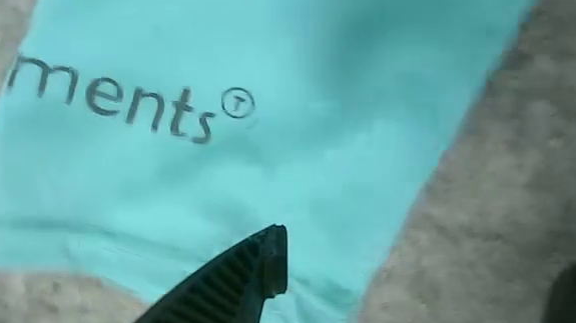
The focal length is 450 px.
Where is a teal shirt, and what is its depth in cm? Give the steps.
Position in the image: (291, 76)
Edge pixels: (19, 48), (441, 154)
Size in the image = √((441 - 19)² + (154 - 48)²) = 435 px
Physical size ≈ 16.7 cm
Distance = focal length × physical size / size in the image = 450 × 16.7 / 435 = 17.3 cm
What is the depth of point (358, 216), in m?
0.193
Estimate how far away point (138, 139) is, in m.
0.183
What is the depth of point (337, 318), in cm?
21.4
